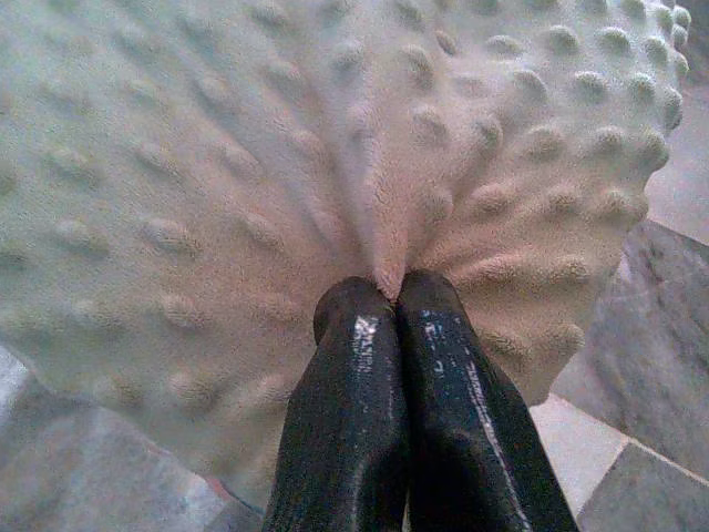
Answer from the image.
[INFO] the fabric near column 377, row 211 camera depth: 99 mm
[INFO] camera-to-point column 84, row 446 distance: 447 mm
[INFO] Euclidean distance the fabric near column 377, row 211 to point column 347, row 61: 42 mm
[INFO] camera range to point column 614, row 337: 564 mm
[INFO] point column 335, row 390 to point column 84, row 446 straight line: 500 mm
